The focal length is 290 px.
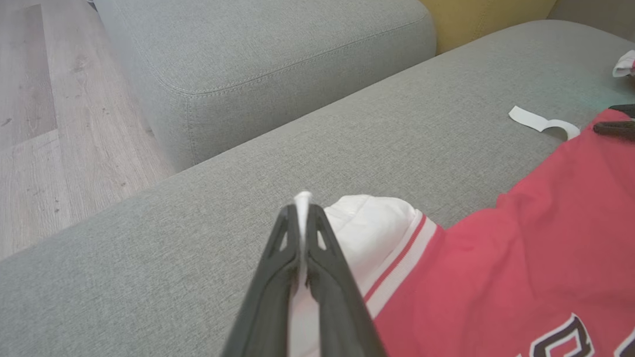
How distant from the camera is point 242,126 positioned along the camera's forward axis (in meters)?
0.42

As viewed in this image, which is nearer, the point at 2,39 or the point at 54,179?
the point at 54,179

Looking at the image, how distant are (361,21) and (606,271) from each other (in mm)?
475

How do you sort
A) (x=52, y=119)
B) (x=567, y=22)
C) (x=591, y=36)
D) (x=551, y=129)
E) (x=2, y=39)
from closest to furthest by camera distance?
1. (x=551, y=129)
2. (x=591, y=36)
3. (x=567, y=22)
4. (x=52, y=119)
5. (x=2, y=39)

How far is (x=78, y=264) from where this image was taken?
0.20 metres

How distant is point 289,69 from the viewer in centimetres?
43.9

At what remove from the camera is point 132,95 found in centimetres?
90.7

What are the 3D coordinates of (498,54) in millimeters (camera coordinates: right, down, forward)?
(247, -170, 401)

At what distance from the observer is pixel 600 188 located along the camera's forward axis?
231 millimetres

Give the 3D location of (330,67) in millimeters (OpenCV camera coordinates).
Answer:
(20, -180, 471)

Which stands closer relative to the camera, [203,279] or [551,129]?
[203,279]

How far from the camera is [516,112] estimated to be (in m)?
0.30

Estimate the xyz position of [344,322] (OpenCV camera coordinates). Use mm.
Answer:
(6, 32, 62)

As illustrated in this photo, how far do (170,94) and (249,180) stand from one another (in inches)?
9.89

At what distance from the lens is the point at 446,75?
0.36 meters

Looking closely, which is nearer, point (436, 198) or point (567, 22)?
point (436, 198)

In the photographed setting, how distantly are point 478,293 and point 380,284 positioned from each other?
59 millimetres

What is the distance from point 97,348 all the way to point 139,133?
787 mm

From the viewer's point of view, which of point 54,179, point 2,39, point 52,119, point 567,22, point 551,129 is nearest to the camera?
point 551,129

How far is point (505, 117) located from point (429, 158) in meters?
0.11

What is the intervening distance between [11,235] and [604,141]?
103.4cm

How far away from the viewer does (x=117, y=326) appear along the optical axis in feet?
0.55

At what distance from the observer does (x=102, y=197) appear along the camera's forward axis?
26.00 inches
